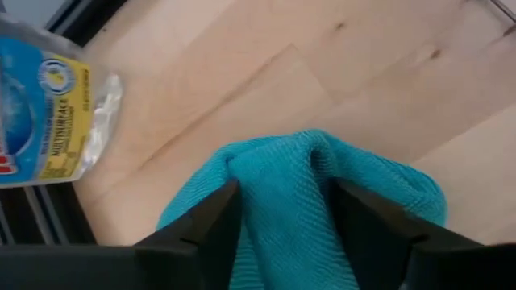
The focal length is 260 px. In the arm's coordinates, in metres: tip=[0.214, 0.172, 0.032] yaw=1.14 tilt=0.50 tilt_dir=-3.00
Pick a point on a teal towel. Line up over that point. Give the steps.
Teal towel: pixel (291, 257)
Where the gripper would land: (284, 193)
Gap right in the image ≈ 0.003 m
Gap up in the image ≈ -0.024 m
Image right, in the arm's axes = (cos(yaw), sin(yaw)) = (cos(1.14), sin(1.14)) = (0.418, 0.909)
Image up, in the arm's axes = (-sin(yaw), cos(yaw)) = (-0.909, 0.418)
Move = gap right * image right + gap up * image up = 0.003 * (0.418, 0.909) + (-0.024) * (-0.909, 0.418) = (0.023, -0.007) m
New position = tip + move = (0.214, 0.172) + (0.023, -0.007) = (0.237, 0.165) m
Length of the move = sqrt(0.023^2 + (-0.007)^2) = 0.024 m
Lined up already (within 0.02 m)? 0.024 >= 0.02, so no
